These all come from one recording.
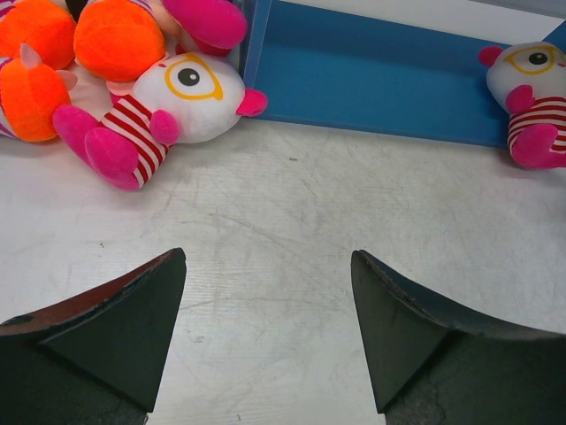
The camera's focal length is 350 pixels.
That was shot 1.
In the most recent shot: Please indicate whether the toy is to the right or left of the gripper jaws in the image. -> Left
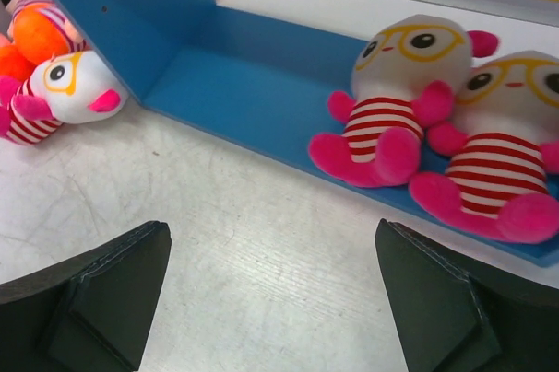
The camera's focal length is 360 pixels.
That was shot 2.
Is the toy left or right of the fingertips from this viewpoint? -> Right
